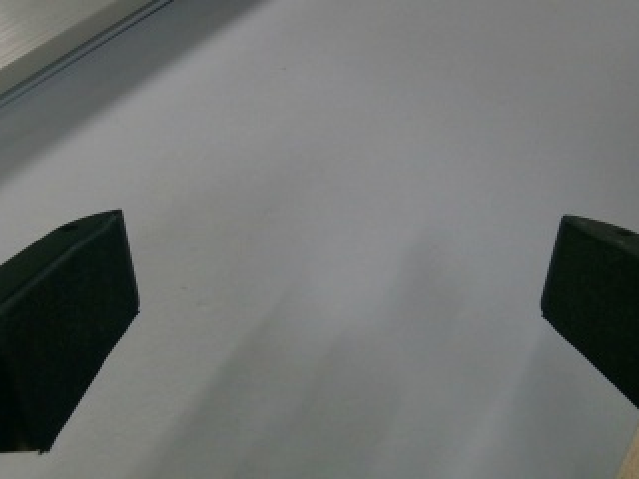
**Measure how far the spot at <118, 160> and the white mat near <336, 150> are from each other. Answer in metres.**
It comes to 0.090 metres.

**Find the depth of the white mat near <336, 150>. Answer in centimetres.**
About 17.8 centimetres from the camera.

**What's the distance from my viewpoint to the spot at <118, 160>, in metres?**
Roughly 0.177 metres from the viewpoint.

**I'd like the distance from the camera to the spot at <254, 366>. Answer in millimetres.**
Roughly 132 millimetres.

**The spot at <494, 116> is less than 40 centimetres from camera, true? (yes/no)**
Yes.

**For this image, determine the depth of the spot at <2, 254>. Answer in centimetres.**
About 15.4 centimetres from the camera.

